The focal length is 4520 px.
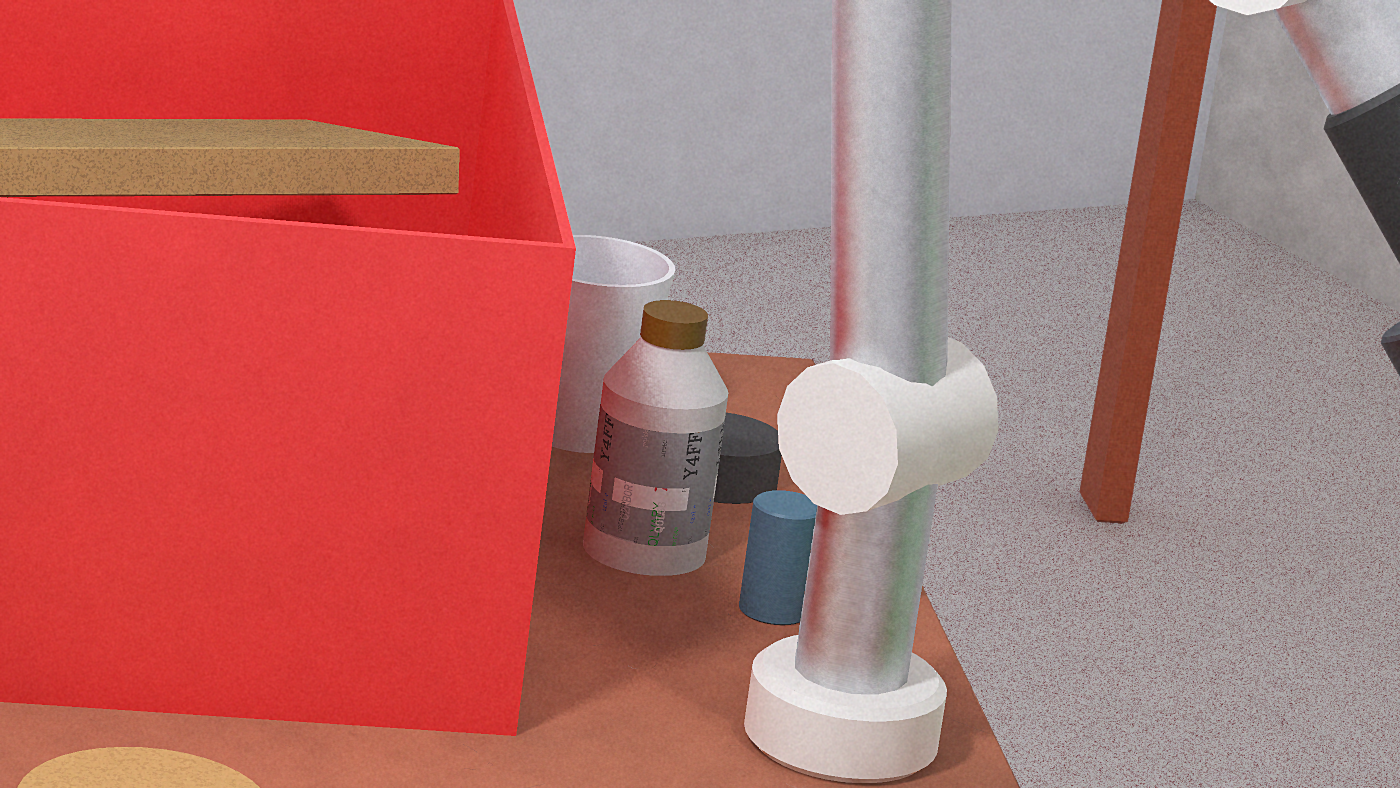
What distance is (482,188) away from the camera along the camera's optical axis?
2.191 meters

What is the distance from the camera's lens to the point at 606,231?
5.113m

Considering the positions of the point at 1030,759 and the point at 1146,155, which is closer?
the point at 1030,759

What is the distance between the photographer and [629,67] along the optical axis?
504.6 cm

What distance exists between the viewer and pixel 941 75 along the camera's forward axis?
1844 millimetres

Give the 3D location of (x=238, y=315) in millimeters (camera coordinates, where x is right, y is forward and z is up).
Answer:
(-187, 1831, 32)

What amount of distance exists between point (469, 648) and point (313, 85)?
41.7 cm

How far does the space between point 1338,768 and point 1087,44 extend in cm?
154.7

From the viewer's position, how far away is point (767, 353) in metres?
4.849

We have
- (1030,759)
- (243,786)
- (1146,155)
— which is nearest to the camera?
(243,786)

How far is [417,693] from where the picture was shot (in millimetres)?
1901

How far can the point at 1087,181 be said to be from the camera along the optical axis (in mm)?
5458

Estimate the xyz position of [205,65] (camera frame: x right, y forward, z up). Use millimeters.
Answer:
(-241, 2201, 160)

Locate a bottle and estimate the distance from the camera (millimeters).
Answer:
(657,448), 2071 millimeters

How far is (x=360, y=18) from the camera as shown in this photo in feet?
7.221

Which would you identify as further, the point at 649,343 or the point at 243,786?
the point at 649,343

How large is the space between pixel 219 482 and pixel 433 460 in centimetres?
8.8

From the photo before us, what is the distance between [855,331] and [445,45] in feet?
1.377
